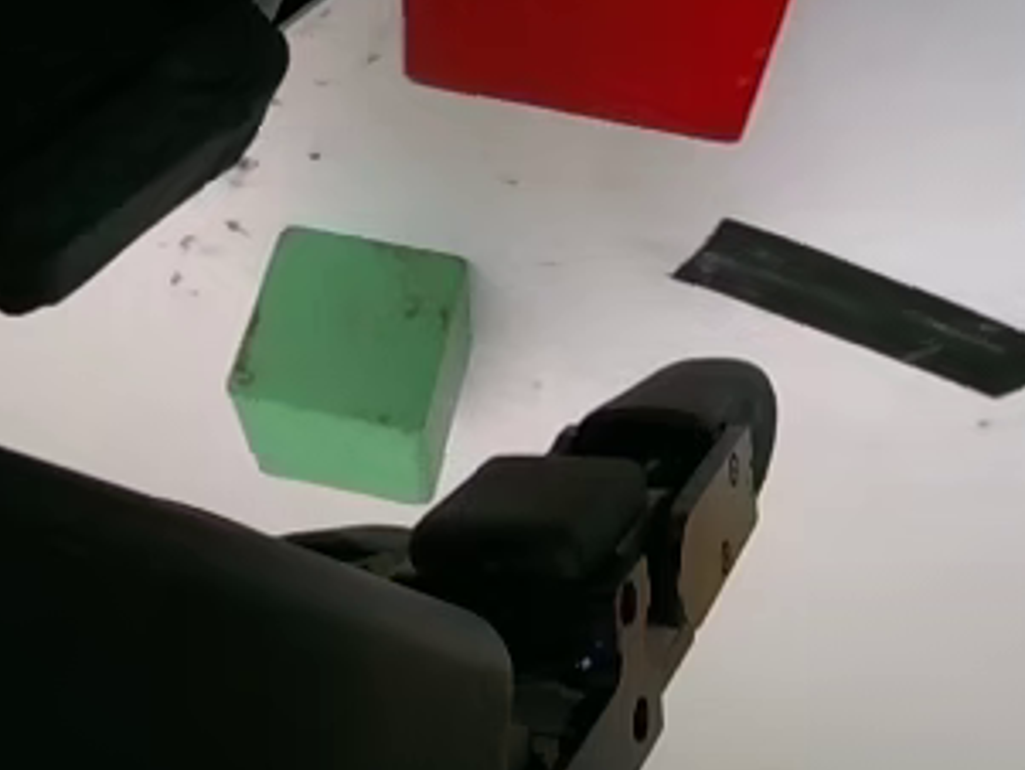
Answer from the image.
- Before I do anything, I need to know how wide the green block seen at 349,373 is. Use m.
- Just about 0.052 meters.
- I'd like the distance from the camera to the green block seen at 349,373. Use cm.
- That's 31.5 centimeters.
